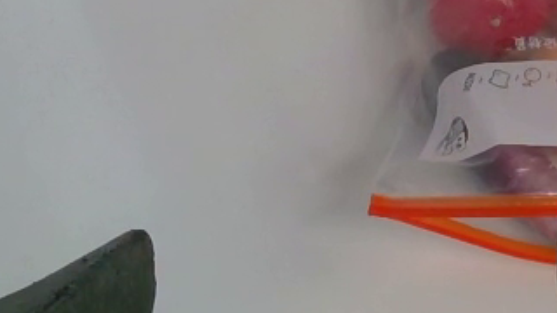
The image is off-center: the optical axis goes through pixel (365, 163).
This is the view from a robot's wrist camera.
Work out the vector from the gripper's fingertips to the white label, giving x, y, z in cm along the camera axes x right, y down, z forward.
(8.9, -5.1, 20.4)
